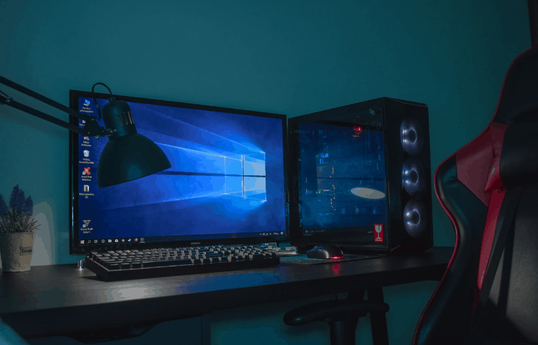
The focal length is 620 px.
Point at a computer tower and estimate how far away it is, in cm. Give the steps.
Location: (361, 177)
Opposite edges: (353, 252), (371, 100)
Apparent size = √((371 - 353)² + (252 - 100)²) = 153 px
True size ≈ 45.7 cm
Distance = focal length · true size / apparent size = 620 · 45.7 / 153 = 185.2 cm
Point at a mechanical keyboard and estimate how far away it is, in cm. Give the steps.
Location: (176, 261)
Opposite edges: (84, 264), (277, 257)
Apparent size = √((277 - 84)² + (264 - 257)²) = 193 px
True size ≈ 43.9 cm
Distance = focal length · true size / apparent size = 620 · 43.9 / 193 = 141.0 cm
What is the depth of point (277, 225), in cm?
193.3
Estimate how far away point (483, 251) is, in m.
1.33
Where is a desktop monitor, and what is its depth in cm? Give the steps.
Location: (193, 185)
Opposite edges: (71, 190), (286, 169)
Apparent size = √((286 - 71)² + (190 - 169)²) = 216 px
True size ≈ 62.5 cm
Distance = focal length · true size / apparent size = 620 · 62.5 / 216 = 179.4 cm
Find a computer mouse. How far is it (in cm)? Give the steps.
Location: (325, 252)
Opposite edges: (306, 252), (343, 252)
Apparent size = 343 - 306 = 37 px
True size ≈ 9.7 cm
Distance = focal length · true size / apparent size = 620 · 9.7 / 37 = 162.5 cm
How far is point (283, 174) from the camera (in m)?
1.97
